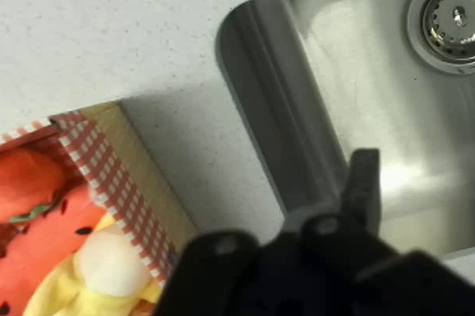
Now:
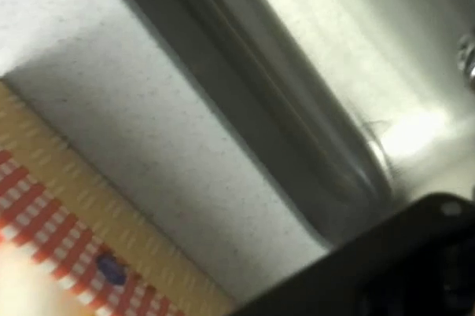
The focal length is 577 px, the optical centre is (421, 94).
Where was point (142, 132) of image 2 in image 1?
[206, 159]
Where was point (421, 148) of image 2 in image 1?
[391, 188]
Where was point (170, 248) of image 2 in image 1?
hidden
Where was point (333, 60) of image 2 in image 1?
[343, 108]
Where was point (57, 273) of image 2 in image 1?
[153, 266]
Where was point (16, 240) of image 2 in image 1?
[135, 241]
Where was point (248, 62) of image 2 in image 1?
[281, 101]
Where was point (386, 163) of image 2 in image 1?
hidden
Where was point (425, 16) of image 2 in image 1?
[422, 95]
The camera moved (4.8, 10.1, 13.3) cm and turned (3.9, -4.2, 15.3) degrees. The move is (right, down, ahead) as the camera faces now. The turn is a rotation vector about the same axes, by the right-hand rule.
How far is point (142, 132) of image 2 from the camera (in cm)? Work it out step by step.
Same point in image 1: (206, 159)
Lens distortion: small
Corrected for the turn = (206, 159) rotated by (-3.9, 4.2, -15.3) degrees = (279, 245)
Parallax in x = 279 - 142 = 137 px
Pixels from centre = 279 - 421 = -142 px
Depth = (focal length × move right - pixels from centre × move ahead) / parallax = (577 × 4.8 - (-142) × 13.3) / 137 = (2769.6 - (-1888.6)) / 137 = 4658.2 / 137 = 34.0 cm
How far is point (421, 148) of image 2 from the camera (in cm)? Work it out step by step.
Same point in image 1: (391, 188)
Lens distortion: small
Corrected for the turn = (391, 188) rotated by (-3.9, 4.2, -15.3) degrees = (464, 227)
Parallax in y = 227 - 148 = 79 px
Pixels from centre = 227 - 94 = 133 px
Depth = (focal length × move down - pixels from centre × move ahead) / parallax = (577 × 10.1 - 133 × 13.3) / 79 = (5827.7 - 1768.9) / 79 = 4058.8 / 79 = 51.4 cm
